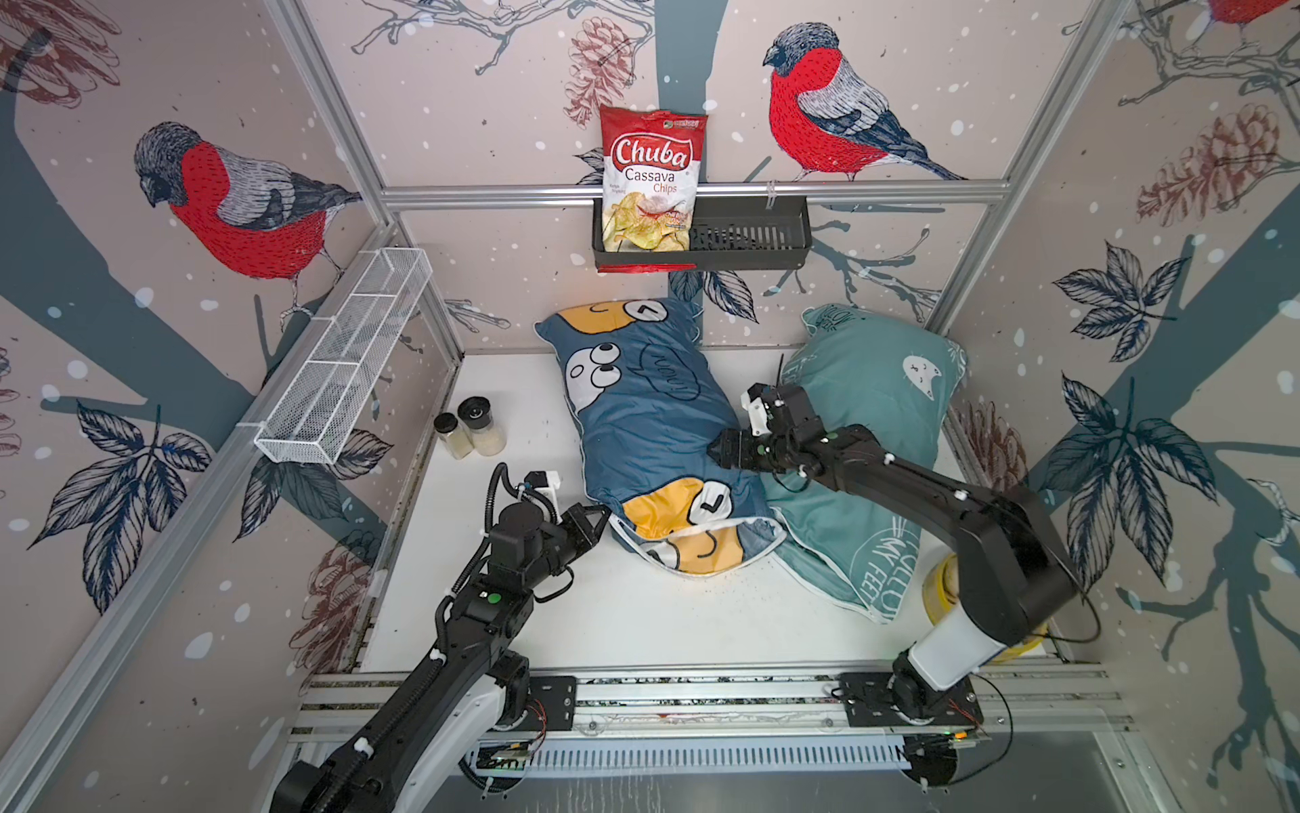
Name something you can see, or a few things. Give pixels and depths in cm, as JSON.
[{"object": "large black-lid spice jar", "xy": [474, 411], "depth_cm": 97.1}, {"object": "small black-lid spice jar", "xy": [445, 424], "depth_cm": 97.5}, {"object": "red Chuba chips bag", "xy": [654, 160], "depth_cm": 84.2}, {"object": "white wire mesh basket", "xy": [344, 349], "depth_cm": 80.6}, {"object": "black wire shelf basket", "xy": [707, 233], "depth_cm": 107.8}, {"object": "aluminium frame crossbar", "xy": [966, 194], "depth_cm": 95.3}]
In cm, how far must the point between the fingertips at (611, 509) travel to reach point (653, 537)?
8.9
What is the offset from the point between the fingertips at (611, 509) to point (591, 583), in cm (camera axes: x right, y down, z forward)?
-4.2, 14.7, 6.0
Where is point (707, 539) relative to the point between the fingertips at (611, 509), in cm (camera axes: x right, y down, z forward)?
16.9, 7.9, 9.5
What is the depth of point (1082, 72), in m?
0.783
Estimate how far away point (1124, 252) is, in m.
0.712
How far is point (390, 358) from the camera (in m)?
0.803
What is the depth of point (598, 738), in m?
0.720
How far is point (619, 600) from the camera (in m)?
0.856
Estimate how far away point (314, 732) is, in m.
0.730
